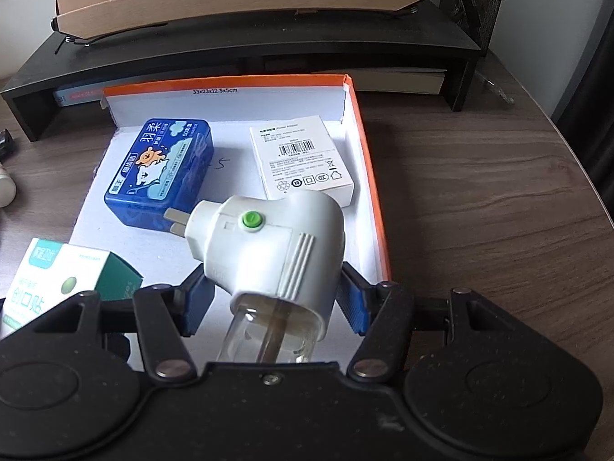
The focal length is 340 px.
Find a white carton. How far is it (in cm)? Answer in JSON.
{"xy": [302, 154], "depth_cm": 23.9}
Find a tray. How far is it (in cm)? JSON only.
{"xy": [365, 162], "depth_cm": 20.6}
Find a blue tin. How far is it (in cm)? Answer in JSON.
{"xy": [160, 173], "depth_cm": 22.8}
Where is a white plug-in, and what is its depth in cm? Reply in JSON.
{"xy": [275, 247], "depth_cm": 10.9}
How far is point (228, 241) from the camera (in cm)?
11.5
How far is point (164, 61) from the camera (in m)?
0.27
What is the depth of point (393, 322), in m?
0.07
